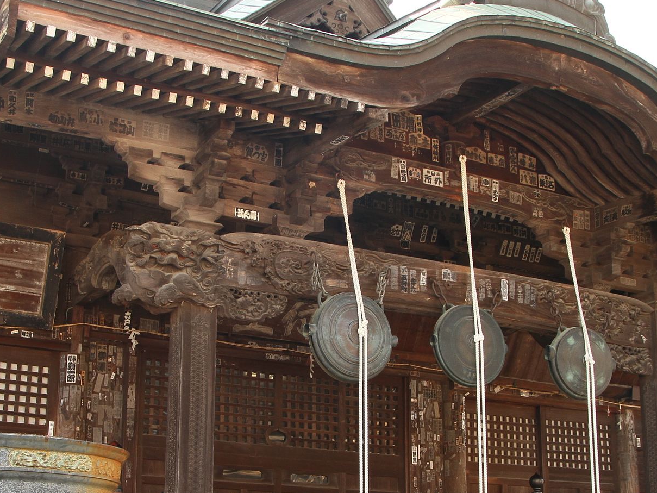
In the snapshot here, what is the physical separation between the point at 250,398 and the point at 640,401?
4.05m

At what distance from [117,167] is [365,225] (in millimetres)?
2999

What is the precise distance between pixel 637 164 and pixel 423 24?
2.54 metres

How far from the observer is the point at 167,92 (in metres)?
7.82

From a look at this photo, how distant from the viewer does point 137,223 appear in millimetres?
10544

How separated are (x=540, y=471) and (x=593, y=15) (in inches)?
223

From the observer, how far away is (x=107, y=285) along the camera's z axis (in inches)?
367

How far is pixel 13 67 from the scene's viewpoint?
7233mm

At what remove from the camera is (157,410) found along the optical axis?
1051cm

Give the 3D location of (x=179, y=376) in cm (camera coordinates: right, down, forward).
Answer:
(-112, 97, 791)

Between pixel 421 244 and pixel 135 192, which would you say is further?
pixel 421 244

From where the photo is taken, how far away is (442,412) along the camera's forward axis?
12.3 metres

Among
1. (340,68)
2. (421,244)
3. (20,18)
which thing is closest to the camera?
(20,18)

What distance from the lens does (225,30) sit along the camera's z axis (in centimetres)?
757

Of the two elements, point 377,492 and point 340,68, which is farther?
point 377,492

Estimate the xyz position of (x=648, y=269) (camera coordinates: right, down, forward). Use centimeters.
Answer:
(319, 23, 1071)

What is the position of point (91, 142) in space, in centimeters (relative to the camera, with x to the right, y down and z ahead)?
(-219, -96, 987)

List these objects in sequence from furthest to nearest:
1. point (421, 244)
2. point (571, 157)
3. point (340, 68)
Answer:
1. point (421, 244)
2. point (571, 157)
3. point (340, 68)

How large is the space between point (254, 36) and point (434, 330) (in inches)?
112

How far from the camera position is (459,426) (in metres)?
12.3

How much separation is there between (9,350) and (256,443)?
2.74 m

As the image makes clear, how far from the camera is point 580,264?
35.5 ft

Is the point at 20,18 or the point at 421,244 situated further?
the point at 421,244
